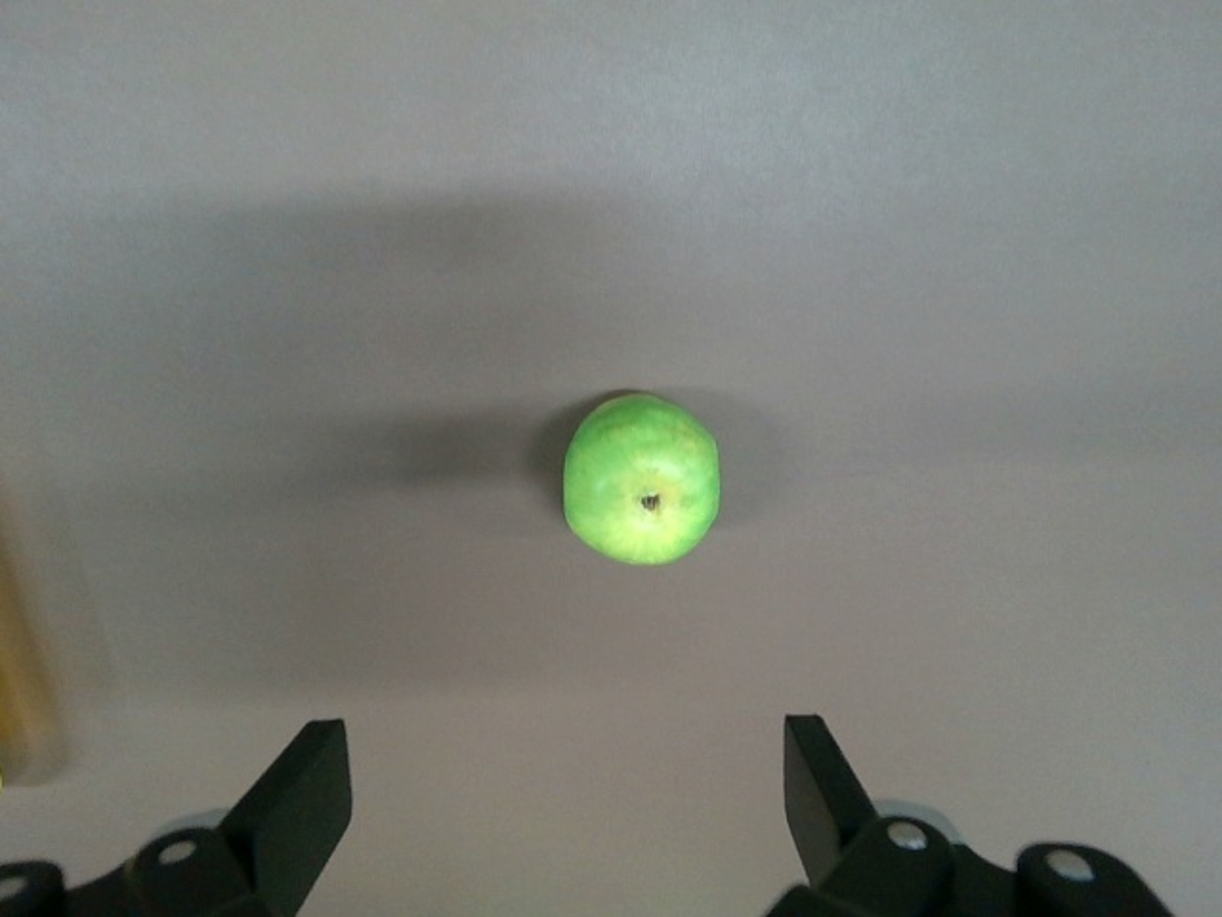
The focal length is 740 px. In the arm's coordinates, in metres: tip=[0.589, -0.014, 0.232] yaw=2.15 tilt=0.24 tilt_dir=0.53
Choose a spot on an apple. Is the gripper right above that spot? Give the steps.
Apple: at (642, 469)
Spot straight below the gripper: (590, 453)
Offset right in the image ≈ 0.023 m
Offset up in the image ≈ -0.005 m
Image right, in the arm's axes = (cos(yaw), sin(yaw)) = (cos(2.15), sin(2.15)) = (-0.547, 0.837)
Image up, in the arm's axes = (-sin(yaw), cos(yaw)) = (-0.837, -0.547)
Move = offset right * image right + offset up * image up = 0.023 * (-0.547, 0.837) + (-0.005) * (-0.837, -0.547) = (-0.008, 0.022) m
Target = tip + move = (0.589, -0.014) + (-0.008, 0.022) = (0.581, 0.008) m
Length of the move = sqrt((-0.008)^2 + 0.022^2) = 0.023 m
Lined up (within 0.02 m)? 0.023 >= 0.02, so no
